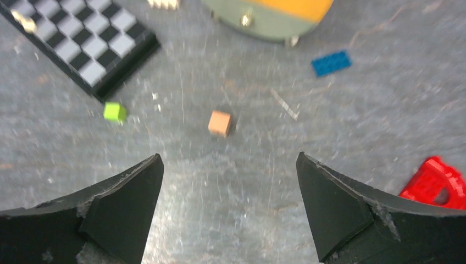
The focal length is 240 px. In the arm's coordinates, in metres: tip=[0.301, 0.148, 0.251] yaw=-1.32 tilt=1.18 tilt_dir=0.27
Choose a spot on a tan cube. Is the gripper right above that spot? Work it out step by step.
Tan cube: pixel (220, 118)
Where the gripper would land: (240, 186)
Gap right in the image: about -0.030 m
Gap up in the image: about 0.104 m
Image right, in the arm's axes = (cos(yaw), sin(yaw)) = (cos(-1.32), sin(-1.32)) = (0.248, -0.969)
Image up, in the arm's axes = (-sin(yaw), cos(yaw)) = (0.969, 0.248)
Move = gap right * image right + gap up * image up = -0.030 * (0.248, -0.969) + 0.104 * (0.969, 0.248) = (0.093, 0.055) m
Goal = tip + move = (0.301, 0.148) + (0.093, 0.055) = (0.394, 0.203) m
Distance to move = sqrt(0.093^2 + 0.055^2) = 0.108 m
Lined up (within 0.02 m)? 0.108 >= 0.02, so no
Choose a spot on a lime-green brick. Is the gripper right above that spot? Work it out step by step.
Lime-green brick: pixel (115, 110)
Where the gripper would land: (240, 186)
Gap right in the image: about -0.210 m
Gap up in the image: about 0.125 m
Image right, in the arm's axes = (cos(yaw), sin(yaw)) = (cos(-1.32), sin(-1.32)) = (0.248, -0.969)
Image up, in the arm's axes = (-sin(yaw), cos(yaw)) = (0.969, 0.248)
Move = gap right * image right + gap up * image up = -0.210 * (0.248, -0.969) + 0.125 * (0.969, 0.248) = (0.069, 0.234) m
Goal = tip + move = (0.301, 0.148) + (0.069, 0.234) = (0.370, 0.382) m
Distance to move = sqrt(0.069^2 + 0.234^2) = 0.244 m
Lined up (within 0.02 m)? 0.244 >= 0.02, so no
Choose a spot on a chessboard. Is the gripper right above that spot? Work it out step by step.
Chessboard: pixel (93, 38)
Where the gripper would land: (240, 186)
Gap right in the image: about -0.263 m
Gap up in the image: about 0.260 m
Image right, in the arm's axes = (cos(yaw), sin(yaw)) = (cos(-1.32), sin(-1.32)) = (0.248, -0.969)
Image up, in the arm's axes = (-sin(yaw), cos(yaw)) = (0.969, 0.248)
Move = gap right * image right + gap up * image up = -0.263 * (0.248, -0.969) + 0.260 * (0.969, 0.248) = (0.187, 0.319) m
Goal = tip + move = (0.301, 0.148) + (0.187, 0.319) = (0.488, 0.467) m
Distance to move = sqrt(0.187^2 + 0.319^2) = 0.370 m
Lined up (within 0.02 m)? 0.370 >= 0.02, so no
